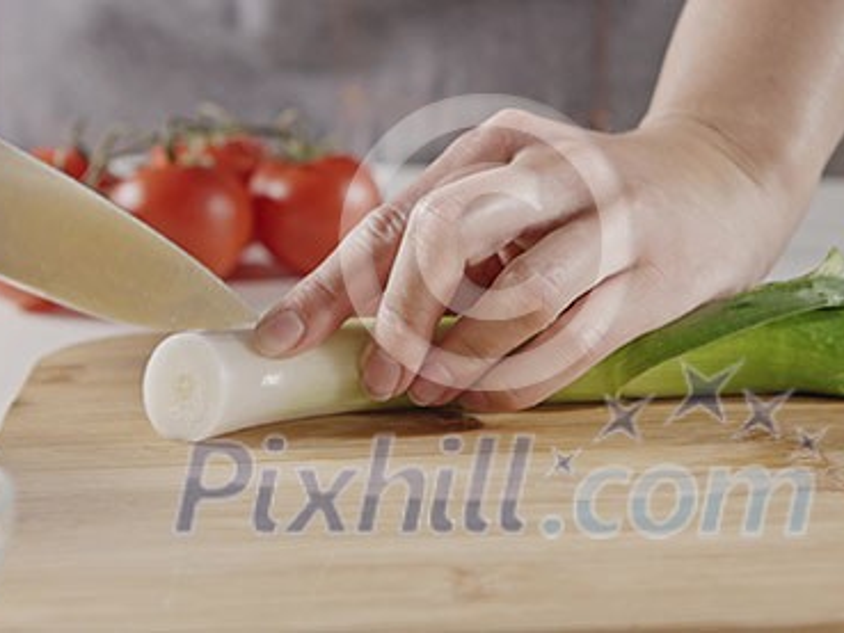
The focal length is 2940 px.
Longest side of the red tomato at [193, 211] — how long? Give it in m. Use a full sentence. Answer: The physical length of the red tomato at [193, 211] comes to roughly 0.06 m.
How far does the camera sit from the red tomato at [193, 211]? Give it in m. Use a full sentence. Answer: The distance from the camera to the red tomato at [193, 211] is 1.28 m.
